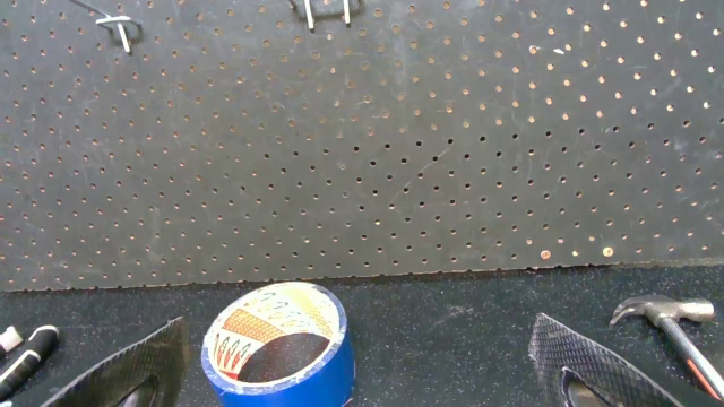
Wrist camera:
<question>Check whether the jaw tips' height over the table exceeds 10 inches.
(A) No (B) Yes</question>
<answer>(A) No</answer>
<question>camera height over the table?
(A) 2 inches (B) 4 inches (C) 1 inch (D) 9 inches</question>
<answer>(D) 9 inches</answer>
